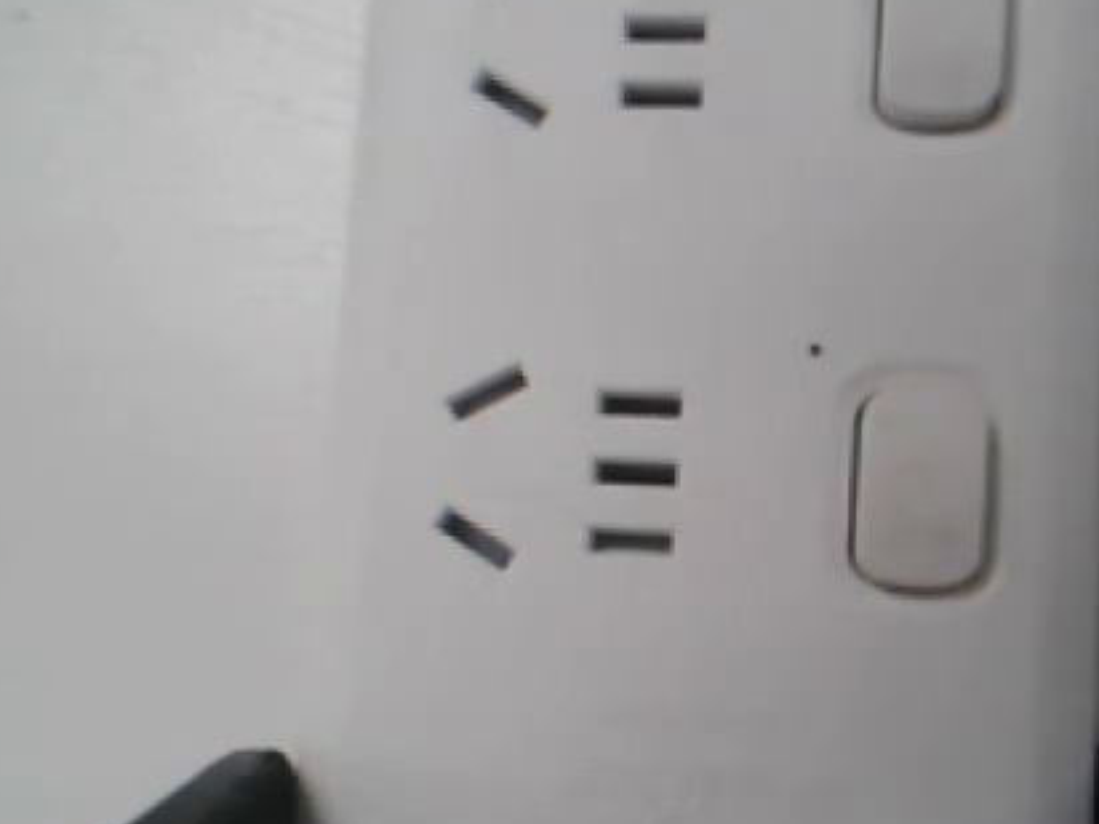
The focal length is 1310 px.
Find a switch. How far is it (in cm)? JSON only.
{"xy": [940, 12], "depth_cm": 12.0}
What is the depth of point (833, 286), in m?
0.117
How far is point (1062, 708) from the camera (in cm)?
11.0
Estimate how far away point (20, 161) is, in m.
0.155
